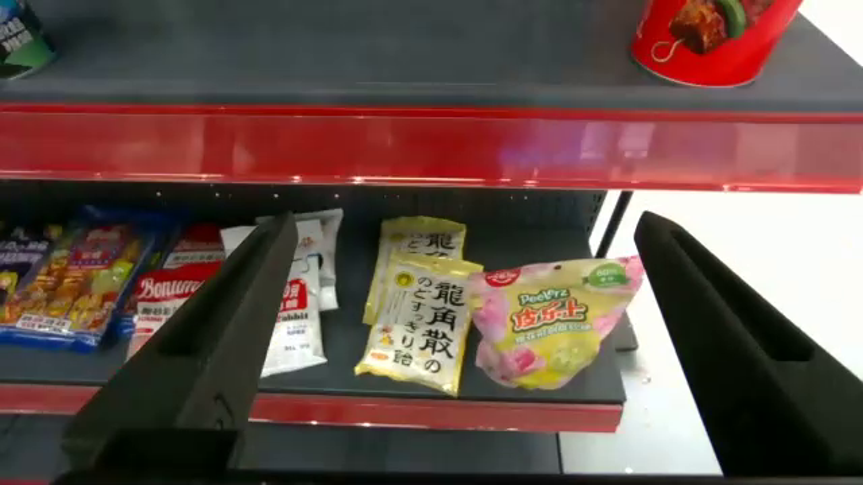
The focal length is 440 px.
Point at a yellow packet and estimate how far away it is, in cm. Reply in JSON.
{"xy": [421, 317], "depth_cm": 59.5}
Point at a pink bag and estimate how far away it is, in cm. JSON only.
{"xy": [560, 324], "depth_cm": 48.6}
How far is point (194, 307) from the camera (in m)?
0.087
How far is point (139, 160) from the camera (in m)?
0.229
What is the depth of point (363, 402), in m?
0.559
